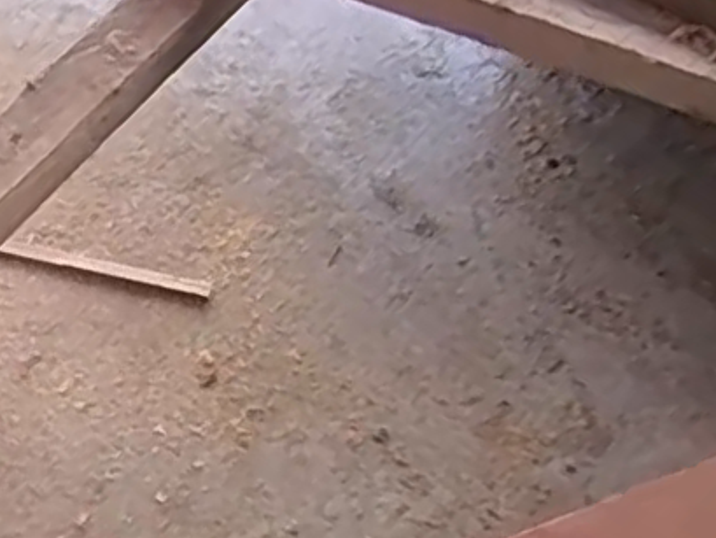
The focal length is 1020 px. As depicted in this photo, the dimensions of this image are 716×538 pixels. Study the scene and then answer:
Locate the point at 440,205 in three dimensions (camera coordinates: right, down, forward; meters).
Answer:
(0.102, -0.080, 1.320)

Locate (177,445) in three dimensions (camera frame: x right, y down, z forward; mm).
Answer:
(-191, 188, 1069)

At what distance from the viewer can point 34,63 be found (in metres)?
1.449

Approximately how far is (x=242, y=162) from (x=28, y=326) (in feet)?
1.202

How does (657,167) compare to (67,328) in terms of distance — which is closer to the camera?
(67,328)

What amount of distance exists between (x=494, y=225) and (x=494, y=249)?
0.040m

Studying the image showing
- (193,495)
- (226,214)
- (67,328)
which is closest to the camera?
(193,495)

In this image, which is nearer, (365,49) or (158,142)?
(158,142)

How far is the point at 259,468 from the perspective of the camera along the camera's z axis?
1057 millimetres

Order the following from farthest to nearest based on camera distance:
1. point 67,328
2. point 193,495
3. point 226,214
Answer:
point 226,214 → point 67,328 → point 193,495

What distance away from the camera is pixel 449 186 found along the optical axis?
1.345 meters

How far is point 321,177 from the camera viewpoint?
1338 mm

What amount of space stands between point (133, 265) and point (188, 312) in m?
0.095

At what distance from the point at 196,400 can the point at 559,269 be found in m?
0.464

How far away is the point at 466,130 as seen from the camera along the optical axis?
143.3cm

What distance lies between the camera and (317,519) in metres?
1.014

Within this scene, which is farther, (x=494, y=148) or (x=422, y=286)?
(x=494, y=148)

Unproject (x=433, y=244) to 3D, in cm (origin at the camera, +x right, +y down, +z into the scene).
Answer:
(9.0, -3.0, 128.1)

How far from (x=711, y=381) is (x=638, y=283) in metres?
0.152

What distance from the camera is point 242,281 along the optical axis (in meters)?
1.213

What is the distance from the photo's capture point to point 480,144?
4.639ft

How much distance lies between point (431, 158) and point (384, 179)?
3.12 inches

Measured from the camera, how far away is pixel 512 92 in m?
1.471
